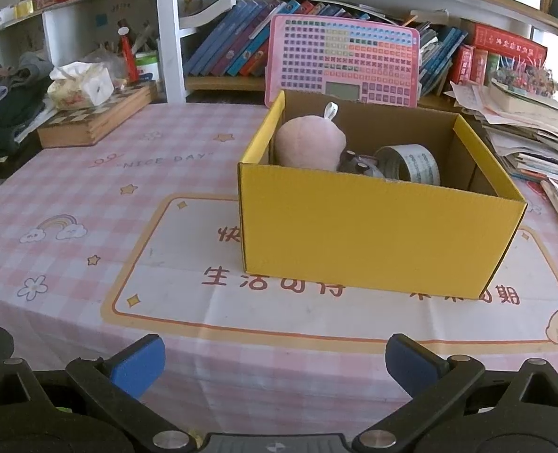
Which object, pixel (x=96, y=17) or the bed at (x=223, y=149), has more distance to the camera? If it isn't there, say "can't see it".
can't see it
How far is the yellow cardboard box at (x=376, y=231) from me, looking through this camera in inches? If it isn't there, say "can't see it".
11.0 in.
Which is nearer to us in this shot, pixel (x=421, y=311) or the pink plush toy? If it isn't there, say "can't see it".
Pixel (x=421, y=311).
Estimate the camera's range to the pink keyboard toy. I need it in inches. If it isn't there, say "can't see it".
26.4 in.
Is the pink checked tablecloth at (x=98, y=184) nearer the camera than pixel (x=155, y=239) is? Return a boolean. If it isn't there, say "can't see it".
False
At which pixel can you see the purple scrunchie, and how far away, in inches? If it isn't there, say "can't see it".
can't see it
